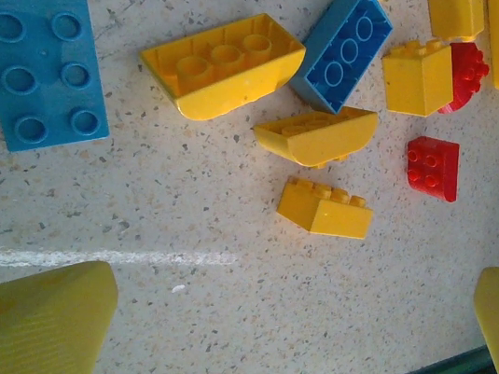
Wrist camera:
Prompt: To push the flat blue plate near (45,48) off the farther of the photo's left and right edges, which side of it do I poke, left or right?
Response: left

Prompt: Measuring x from the photo's centre, increasing to the left, is the small yellow lego near (325,208)'s horizontal error positive or negative?
Response: negative

Prompt: Would the flat blue plate near (45,48) be left of centre in a horizontally flipped copy of this image?
Response: no

